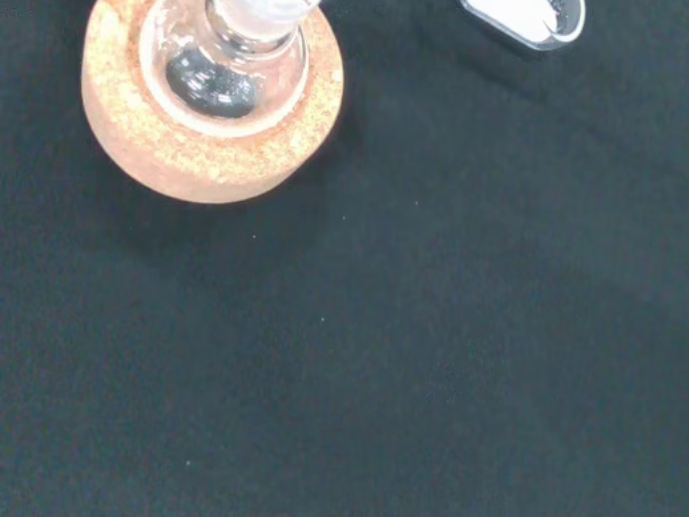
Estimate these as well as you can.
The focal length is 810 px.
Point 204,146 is 29mm above the tabletop.
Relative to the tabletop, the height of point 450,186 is 0mm.
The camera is 271mm above the tabletop.
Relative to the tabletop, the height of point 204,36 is 50mm.
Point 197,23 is 50mm above the tabletop.
